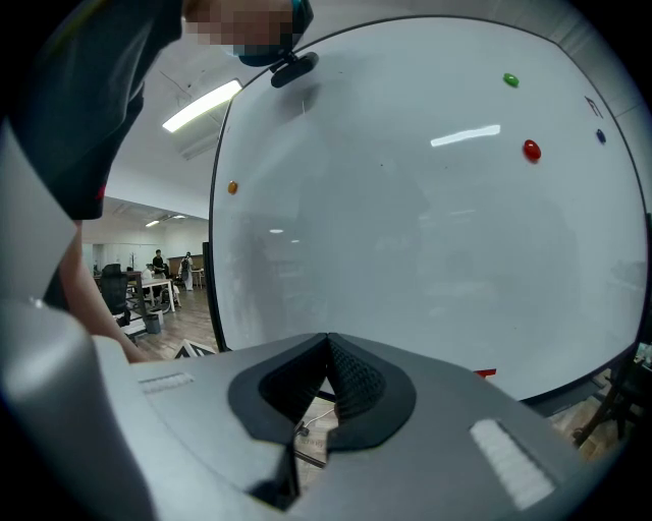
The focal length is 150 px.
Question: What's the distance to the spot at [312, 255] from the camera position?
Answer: approximately 9.4 inches

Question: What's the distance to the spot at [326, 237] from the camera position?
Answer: approximately 9.0 inches

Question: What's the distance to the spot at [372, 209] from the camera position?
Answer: approximately 7.8 inches

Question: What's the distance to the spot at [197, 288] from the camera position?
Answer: approximately 163.7 inches

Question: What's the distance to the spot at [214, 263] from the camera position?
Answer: approximately 14.9 inches

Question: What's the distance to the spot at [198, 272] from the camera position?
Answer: approximately 160.2 inches

